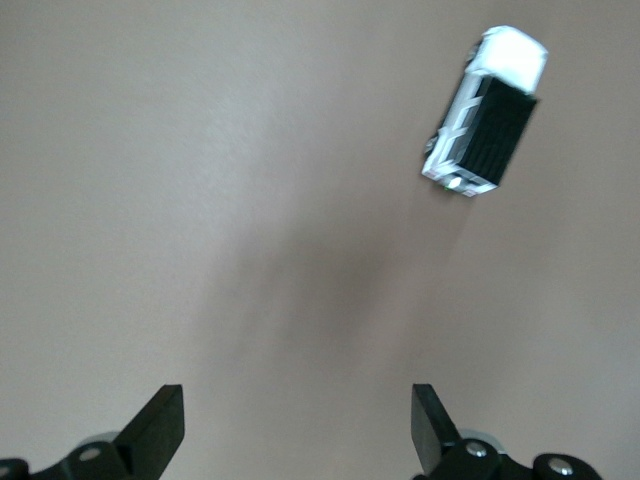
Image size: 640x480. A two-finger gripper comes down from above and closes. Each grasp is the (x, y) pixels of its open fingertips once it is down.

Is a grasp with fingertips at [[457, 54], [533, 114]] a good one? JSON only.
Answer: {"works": true}

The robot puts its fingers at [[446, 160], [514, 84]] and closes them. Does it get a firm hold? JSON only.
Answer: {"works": false, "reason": "too_narrow"}

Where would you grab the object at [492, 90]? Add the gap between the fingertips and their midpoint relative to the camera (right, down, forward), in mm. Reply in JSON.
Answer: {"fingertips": [[438, 96], [519, 147]], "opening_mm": 80, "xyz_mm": [123, -95, 301]}

